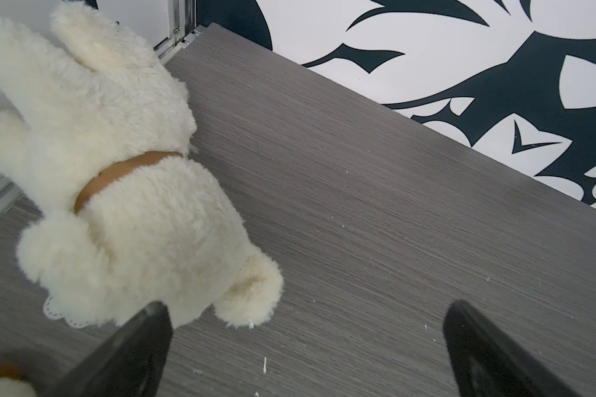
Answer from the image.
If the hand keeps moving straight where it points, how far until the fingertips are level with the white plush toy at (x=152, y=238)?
6.8 centimeters

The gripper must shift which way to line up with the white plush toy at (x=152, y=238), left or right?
left

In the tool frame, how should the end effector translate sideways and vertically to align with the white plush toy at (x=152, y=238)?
8.6 centimeters to the left and 2.8 centimeters down

